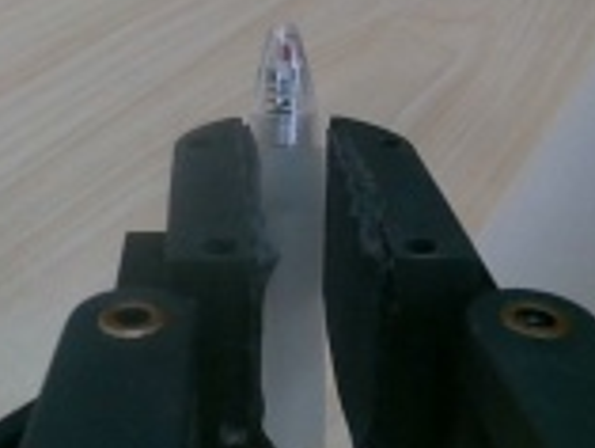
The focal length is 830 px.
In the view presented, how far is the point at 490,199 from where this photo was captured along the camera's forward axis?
262 mm

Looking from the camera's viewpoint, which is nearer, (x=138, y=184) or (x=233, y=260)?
(x=233, y=260)

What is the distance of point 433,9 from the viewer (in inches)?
12.45

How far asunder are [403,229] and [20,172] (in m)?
0.163

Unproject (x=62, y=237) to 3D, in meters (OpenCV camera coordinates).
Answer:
(-0.061, 0.003, 0.211)

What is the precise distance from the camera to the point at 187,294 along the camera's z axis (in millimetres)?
76

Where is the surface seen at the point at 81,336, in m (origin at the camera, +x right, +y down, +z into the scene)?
(-0.018, 0.009, 0.069)

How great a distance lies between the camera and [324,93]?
0.890 feet

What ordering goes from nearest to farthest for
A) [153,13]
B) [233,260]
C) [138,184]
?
[233,260]
[138,184]
[153,13]

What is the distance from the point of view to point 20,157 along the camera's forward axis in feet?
0.730

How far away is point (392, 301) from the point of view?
78mm

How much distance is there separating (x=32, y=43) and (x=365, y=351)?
20.1cm

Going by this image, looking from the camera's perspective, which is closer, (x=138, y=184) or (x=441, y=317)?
(x=441, y=317)

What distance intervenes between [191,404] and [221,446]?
19 mm

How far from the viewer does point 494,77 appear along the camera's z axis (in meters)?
0.300

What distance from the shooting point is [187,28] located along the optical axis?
0.894 ft

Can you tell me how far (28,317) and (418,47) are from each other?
173mm
